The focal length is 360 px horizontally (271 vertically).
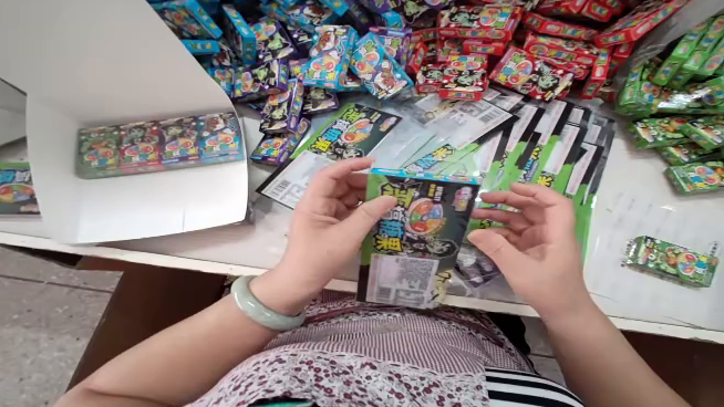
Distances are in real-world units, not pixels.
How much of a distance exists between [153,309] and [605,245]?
67.9cm

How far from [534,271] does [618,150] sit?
1.044 ft

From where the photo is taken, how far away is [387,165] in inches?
14.89

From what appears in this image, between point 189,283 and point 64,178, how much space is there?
290mm

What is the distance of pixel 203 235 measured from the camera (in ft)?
1.357

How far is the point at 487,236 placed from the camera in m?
0.247

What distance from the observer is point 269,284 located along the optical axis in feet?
0.897

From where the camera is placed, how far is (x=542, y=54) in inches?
15.39

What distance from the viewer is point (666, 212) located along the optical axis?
39.4 centimetres

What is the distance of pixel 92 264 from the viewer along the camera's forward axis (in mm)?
654

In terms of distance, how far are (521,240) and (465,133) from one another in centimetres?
16.9

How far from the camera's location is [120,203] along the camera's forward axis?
429 millimetres

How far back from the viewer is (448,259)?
0.993 ft

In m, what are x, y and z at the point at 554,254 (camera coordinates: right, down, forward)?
(0.136, 0.047, 0.243)

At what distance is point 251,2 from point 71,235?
16.30 inches

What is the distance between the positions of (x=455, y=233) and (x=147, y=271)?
56.6 cm

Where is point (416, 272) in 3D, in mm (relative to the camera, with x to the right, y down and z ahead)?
(49, 83, 318)

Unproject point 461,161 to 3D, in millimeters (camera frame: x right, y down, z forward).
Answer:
(105, -58, 371)
